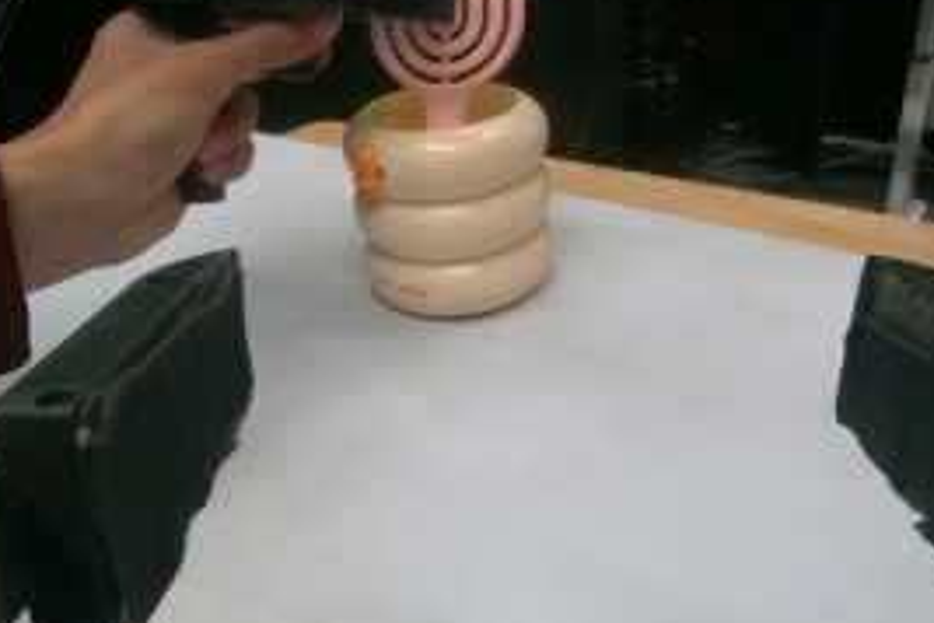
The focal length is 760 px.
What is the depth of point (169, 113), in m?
0.28
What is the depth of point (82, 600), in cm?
7.2
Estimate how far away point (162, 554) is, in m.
0.08
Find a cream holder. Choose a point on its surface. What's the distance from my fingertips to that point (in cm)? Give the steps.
Where the fingertips would meet: at (526, 312), depth ≈ 11.2 cm
Cream holder: at (449, 183), depth ≈ 35.0 cm
Forward = object depth − fingertip depth = 35.0 − 11.2 = 23.8 cm
Right of the fingertips ≈ -1.6 cm
Down from the fingertips ≈ -4.2 cm
Total distance = √(forward² + right² + down²) = √(23.8² + (-1.6)² + (-4.2)²) = 24.2 cm
